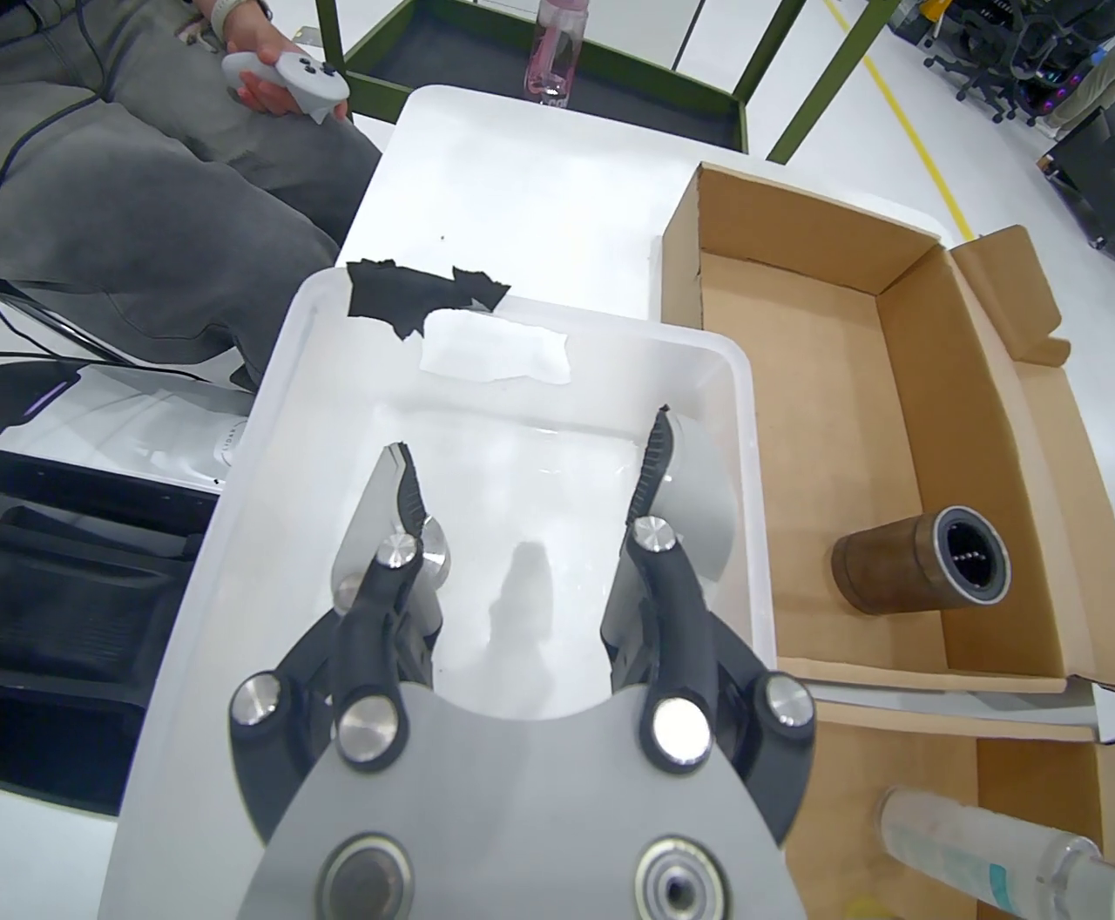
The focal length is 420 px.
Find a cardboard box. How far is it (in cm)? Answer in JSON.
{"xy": [911, 384], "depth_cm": 31.2}
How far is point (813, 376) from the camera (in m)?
0.314
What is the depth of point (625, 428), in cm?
26.7
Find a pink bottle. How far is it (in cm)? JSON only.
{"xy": [559, 30], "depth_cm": 57.4}
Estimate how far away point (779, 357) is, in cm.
31.5
